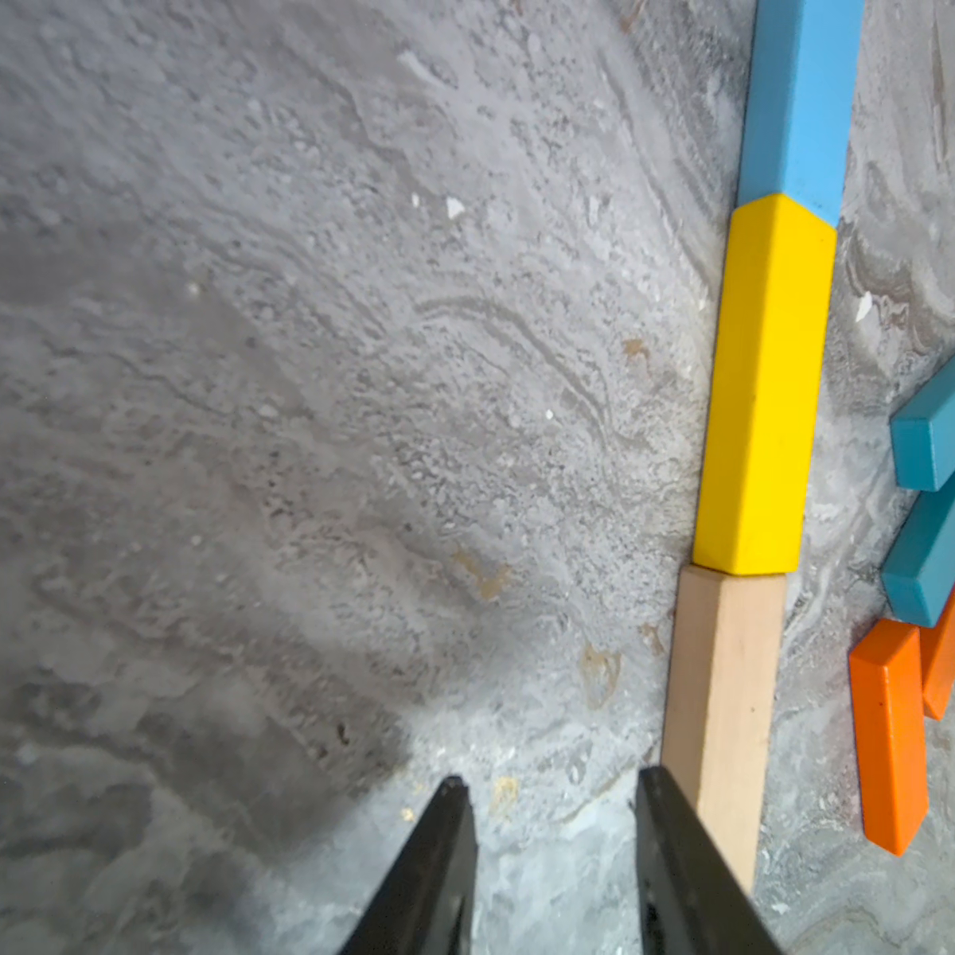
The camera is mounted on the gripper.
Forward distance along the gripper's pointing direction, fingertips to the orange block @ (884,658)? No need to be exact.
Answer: roughly 9 centimeters
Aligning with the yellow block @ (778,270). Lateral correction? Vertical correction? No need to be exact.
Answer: right by 6 centimeters and up by 7 centimeters
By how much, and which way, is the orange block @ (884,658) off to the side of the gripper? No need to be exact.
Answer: right by 12 centimeters
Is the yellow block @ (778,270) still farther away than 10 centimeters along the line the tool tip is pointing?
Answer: no
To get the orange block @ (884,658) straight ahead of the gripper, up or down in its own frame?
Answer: down
